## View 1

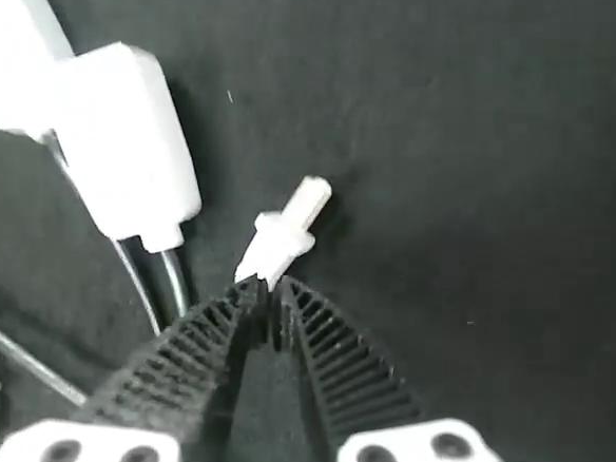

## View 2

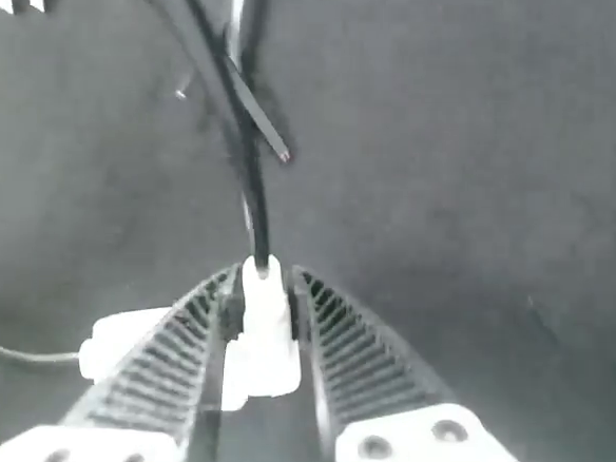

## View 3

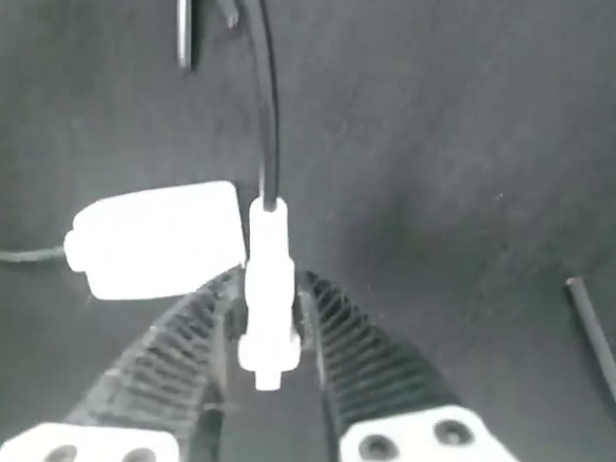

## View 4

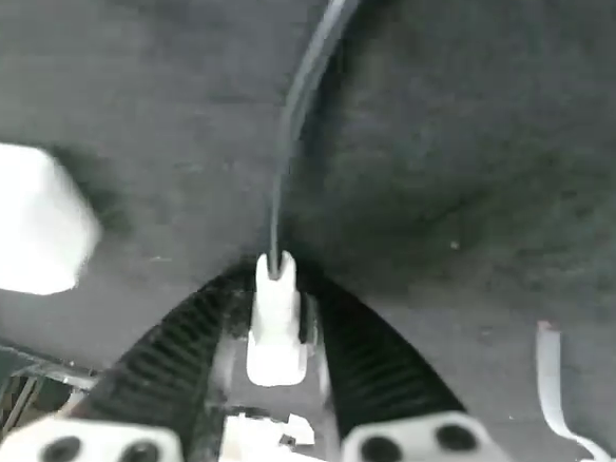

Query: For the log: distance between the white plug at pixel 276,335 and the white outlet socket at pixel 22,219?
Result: My estimate is 6.3 cm.
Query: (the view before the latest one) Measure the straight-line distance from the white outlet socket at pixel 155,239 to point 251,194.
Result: About 3.7 cm apart.
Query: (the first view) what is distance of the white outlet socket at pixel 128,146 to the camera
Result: 13.4 cm, roughly.
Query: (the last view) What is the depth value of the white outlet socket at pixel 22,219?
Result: Around 9.3 cm.
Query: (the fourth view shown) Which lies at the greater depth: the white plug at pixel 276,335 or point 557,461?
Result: Point 557,461 is the farther one.
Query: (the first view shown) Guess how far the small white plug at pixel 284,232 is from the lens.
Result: Approximately 13.2 cm.
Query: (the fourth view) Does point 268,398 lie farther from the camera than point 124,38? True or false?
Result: True.
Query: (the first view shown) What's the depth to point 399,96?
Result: Somewhere near 13.8 cm.
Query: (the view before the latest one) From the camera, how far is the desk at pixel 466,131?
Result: Roughly 15.9 cm.
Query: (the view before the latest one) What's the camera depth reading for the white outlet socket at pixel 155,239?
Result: About 16.5 cm.
